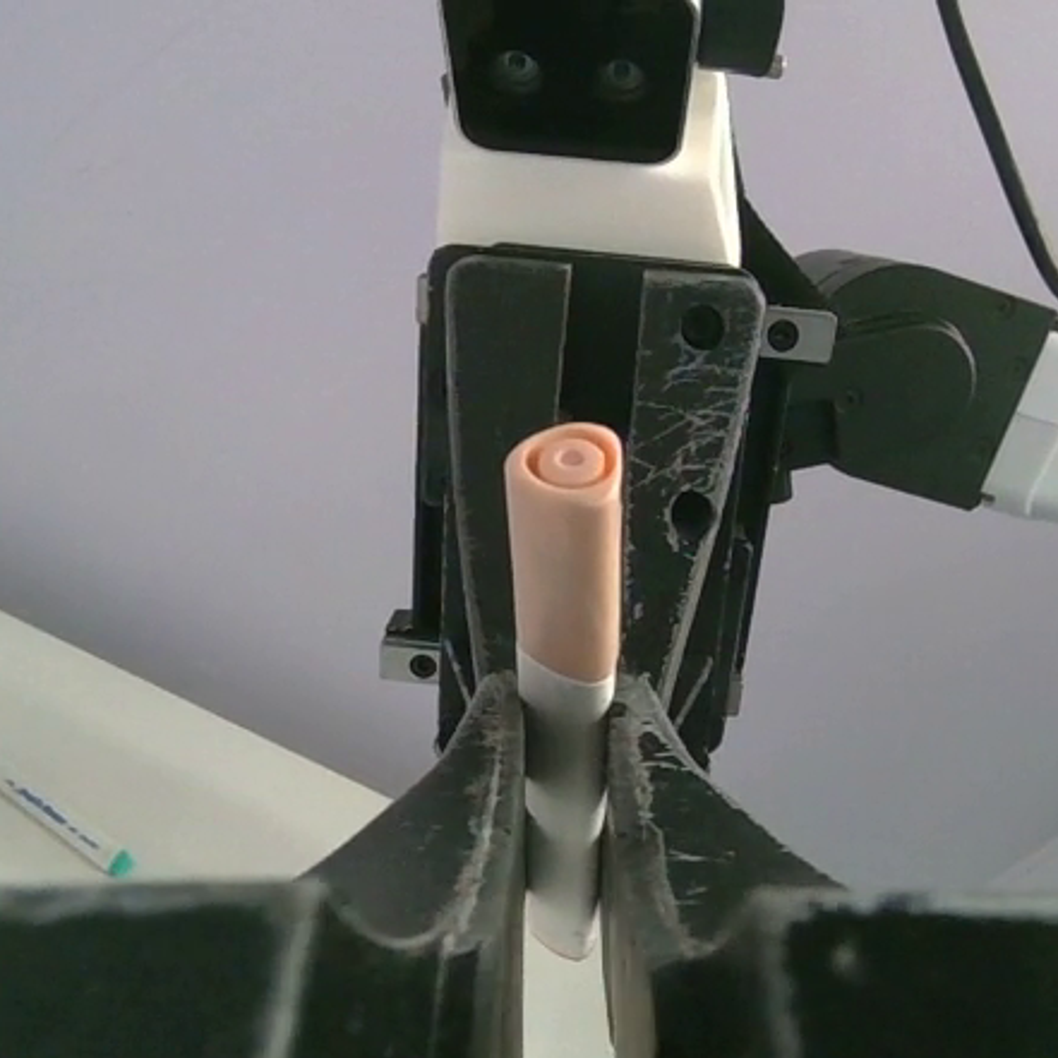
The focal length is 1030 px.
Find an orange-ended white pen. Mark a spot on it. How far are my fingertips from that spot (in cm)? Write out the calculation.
Where the fingertips would meet: pixel (572, 702), depth ≈ 14.9 cm
Orange-ended white pen: pixel (560, 461), depth ≈ 10.4 cm
Ahead = object depth − fingertip depth = 10.4 − 14.9 = -4.5 cm
Right of the fingertips ≈ -0.1 cm
Down from the fingertips ≈ -3.0 cm
Distance = √(ahead² + right² + down²) = √((-4.5)² + (-0.1)² + (-3.0)²) = 5.4 cm
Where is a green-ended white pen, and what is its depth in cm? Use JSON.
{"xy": [94, 845], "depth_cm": 52.2}
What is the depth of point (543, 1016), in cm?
55.8
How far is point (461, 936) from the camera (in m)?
0.064
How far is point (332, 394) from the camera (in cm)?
67.9
